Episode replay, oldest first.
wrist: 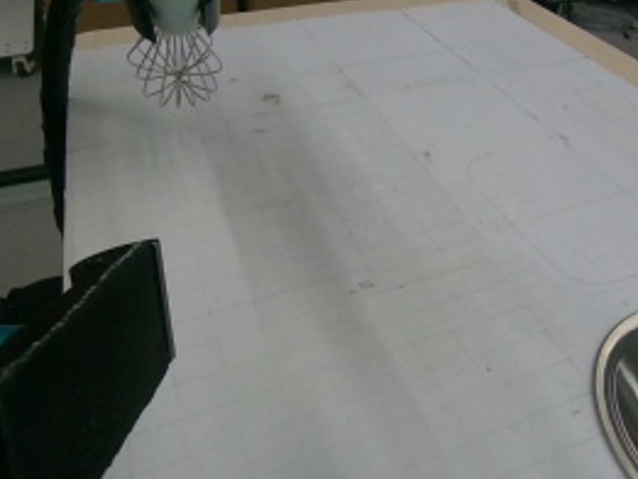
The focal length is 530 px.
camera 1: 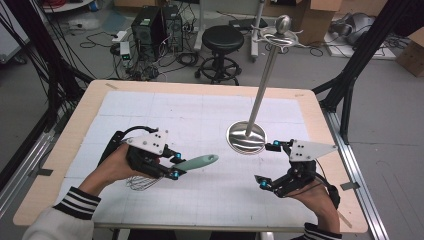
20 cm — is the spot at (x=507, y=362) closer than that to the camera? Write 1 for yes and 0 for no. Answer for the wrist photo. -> 0
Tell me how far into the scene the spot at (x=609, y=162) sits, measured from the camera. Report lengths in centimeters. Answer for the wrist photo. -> 39.2 cm
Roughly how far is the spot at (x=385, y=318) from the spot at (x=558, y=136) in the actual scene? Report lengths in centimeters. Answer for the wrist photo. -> 24.7 cm
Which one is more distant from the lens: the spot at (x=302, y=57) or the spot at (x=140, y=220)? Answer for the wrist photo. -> the spot at (x=302, y=57)
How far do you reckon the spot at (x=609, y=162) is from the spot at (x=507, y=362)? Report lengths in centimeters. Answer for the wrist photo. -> 21.9 cm
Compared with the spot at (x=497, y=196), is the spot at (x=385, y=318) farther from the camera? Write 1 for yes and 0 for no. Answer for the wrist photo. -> 0
